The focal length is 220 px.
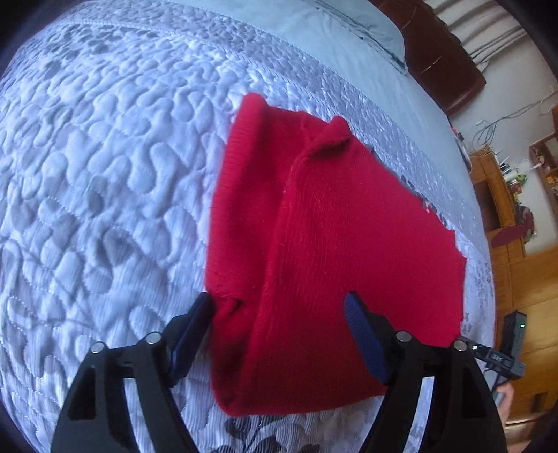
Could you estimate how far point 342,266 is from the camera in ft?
0.497

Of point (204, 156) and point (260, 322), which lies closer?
point (260, 322)

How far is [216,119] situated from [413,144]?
455 millimetres

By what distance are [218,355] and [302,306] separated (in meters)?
0.058

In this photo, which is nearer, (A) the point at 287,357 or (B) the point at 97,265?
(B) the point at 97,265

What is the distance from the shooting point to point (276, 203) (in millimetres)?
142

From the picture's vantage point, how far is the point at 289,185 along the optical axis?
5.83 inches

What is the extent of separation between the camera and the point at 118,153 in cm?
10.2

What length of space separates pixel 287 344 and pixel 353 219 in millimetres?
113

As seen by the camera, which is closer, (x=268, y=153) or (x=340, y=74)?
(x=268, y=153)

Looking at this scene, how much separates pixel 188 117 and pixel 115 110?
0.061 metres

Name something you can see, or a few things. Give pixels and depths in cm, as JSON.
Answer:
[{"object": "red sweater", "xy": [334, 251], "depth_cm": 15.0}]

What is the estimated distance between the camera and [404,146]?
1.179ft

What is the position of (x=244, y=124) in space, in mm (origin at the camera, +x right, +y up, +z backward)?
(-24, 82, -140)

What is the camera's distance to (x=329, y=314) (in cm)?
13.3

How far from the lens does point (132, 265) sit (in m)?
0.095

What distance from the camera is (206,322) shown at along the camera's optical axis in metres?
0.096

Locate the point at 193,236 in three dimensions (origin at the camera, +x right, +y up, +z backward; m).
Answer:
(-0.051, 0.000, -0.120)
